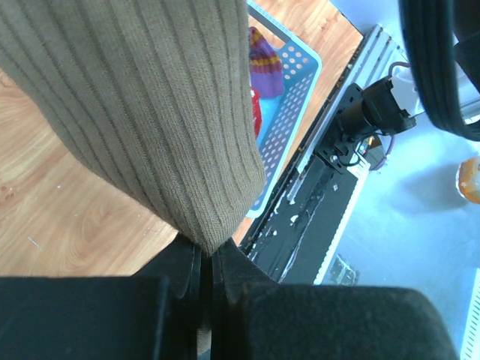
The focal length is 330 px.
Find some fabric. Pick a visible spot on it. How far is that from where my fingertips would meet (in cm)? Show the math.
Where the fingertips would meet: at (205, 223), depth ≈ 14.9 cm
Fabric: at (266, 71), depth ≈ 52.3 cm
Ahead = object depth - fingertip depth = 52.3 - 14.9 = 37.4 cm
Right of the fingertips ≈ 9.6 cm
Down from the fingertips ≈ -19.9 cm
Total distance = √(ahead² + right² + down²) = √(37.4² + 9.6² + (-19.9)²) = 43.4 cm
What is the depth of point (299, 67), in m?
0.52
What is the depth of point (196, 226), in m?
0.10
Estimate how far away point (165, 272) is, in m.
0.08
